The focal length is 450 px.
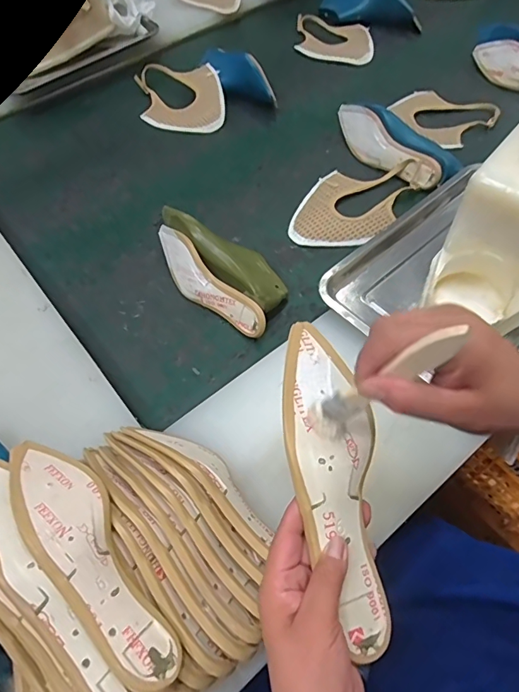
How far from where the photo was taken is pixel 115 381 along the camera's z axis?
607mm

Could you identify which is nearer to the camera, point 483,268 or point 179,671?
point 179,671

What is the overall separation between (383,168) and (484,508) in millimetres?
698

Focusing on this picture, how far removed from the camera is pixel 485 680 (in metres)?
0.314

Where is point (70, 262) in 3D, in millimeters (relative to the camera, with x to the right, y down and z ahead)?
(-315, -139, 744)

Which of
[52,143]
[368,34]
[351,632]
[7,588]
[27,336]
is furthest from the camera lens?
[368,34]

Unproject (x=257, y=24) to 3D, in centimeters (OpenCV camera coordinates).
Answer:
(-0.6, -85.9, 119.3)

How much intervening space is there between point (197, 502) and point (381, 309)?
350mm

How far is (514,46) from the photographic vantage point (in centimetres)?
95.7

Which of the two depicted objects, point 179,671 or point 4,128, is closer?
point 179,671

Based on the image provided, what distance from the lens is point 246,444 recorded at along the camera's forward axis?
2.077ft

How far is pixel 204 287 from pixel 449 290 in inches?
13.08

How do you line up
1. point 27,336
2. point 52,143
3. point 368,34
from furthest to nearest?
point 368,34
point 52,143
point 27,336

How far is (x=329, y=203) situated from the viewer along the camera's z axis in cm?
77.7

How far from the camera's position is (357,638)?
31.4 cm

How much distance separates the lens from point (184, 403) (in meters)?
0.589

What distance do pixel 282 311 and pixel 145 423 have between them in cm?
25.2

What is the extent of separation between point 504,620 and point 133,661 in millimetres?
299

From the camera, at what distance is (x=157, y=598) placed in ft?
1.254

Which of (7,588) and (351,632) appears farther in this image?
(7,588)

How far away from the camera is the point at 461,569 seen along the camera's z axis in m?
0.444

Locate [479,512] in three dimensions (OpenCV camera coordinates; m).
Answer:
(0.449, 0.340, 0.912)

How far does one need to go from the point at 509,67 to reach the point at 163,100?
2.480ft
